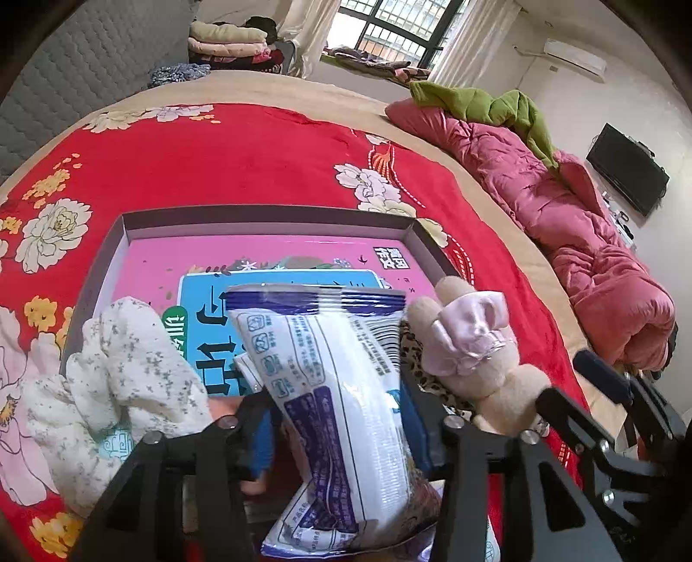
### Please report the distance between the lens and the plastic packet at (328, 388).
about 82 mm

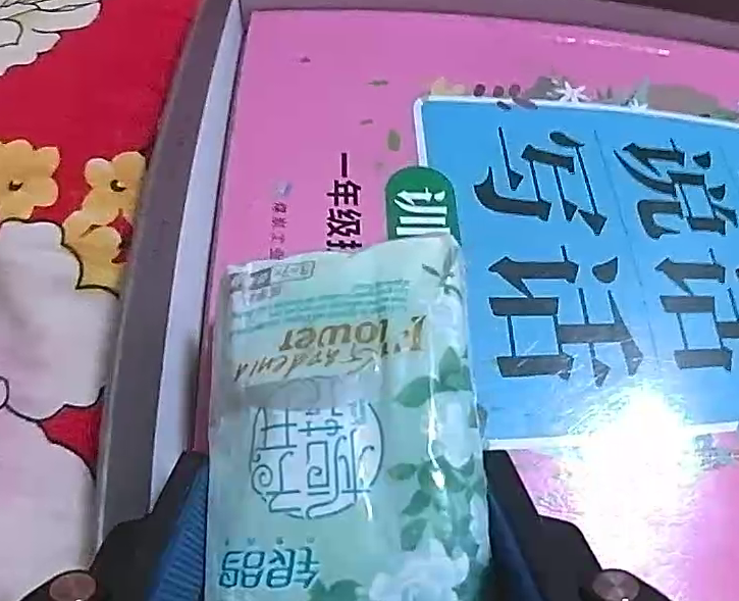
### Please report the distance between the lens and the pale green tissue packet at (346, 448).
about 107 mm

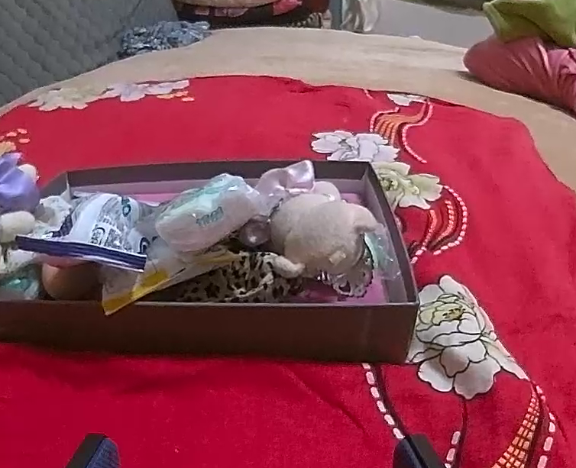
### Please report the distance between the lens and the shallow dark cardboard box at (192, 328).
about 240 mm

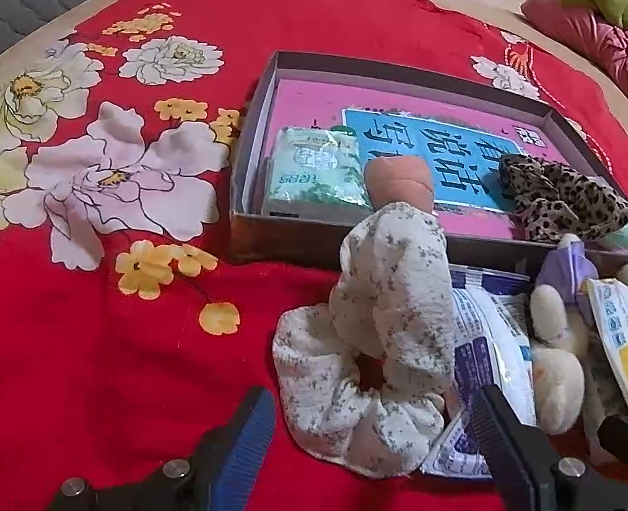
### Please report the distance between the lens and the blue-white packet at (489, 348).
about 143 mm

